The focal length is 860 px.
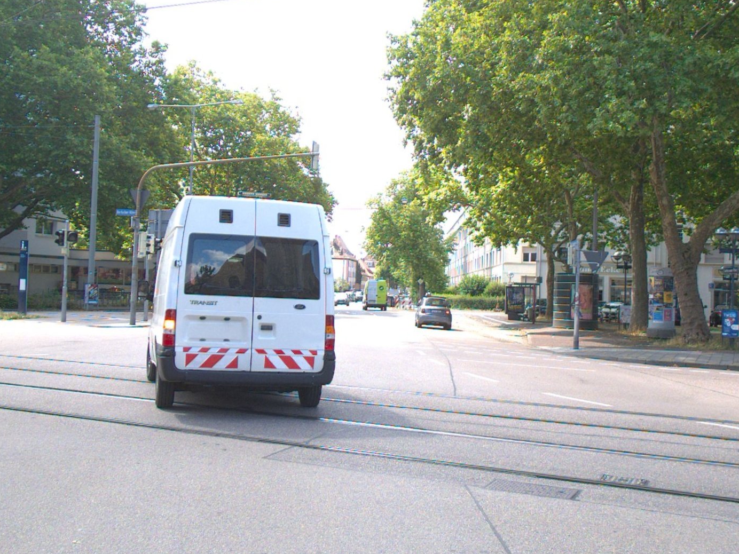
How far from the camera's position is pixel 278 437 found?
828cm

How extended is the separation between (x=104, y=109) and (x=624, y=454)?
39.7 meters

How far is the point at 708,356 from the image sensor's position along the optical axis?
2395 cm

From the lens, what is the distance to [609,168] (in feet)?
121

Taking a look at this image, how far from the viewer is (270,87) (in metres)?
72.0

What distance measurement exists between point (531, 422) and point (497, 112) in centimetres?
2570

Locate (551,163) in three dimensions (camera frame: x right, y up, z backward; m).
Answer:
(9.40, 5.62, -44.67)

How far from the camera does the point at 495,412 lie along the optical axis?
34.1ft

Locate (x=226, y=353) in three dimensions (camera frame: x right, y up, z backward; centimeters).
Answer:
(-150, -76, -899)

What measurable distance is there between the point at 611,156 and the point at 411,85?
10257mm

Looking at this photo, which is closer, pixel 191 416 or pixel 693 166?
pixel 191 416

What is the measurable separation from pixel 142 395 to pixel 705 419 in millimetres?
6904

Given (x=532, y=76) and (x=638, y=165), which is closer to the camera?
(x=532, y=76)

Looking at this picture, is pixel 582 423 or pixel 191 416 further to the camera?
pixel 582 423

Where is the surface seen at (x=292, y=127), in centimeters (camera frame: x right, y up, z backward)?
(-669, 1233, -7428)

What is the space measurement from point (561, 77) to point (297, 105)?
2053 inches

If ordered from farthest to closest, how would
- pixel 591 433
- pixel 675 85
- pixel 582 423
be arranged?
pixel 675 85 > pixel 582 423 > pixel 591 433

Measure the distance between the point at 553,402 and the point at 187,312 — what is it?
17.5ft

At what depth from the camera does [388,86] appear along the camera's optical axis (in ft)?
103

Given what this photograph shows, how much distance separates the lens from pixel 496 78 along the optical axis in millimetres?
28072

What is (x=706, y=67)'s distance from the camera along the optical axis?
25.1 meters

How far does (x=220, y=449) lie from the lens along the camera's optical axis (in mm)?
7587

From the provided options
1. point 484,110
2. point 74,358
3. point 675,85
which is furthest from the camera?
point 484,110
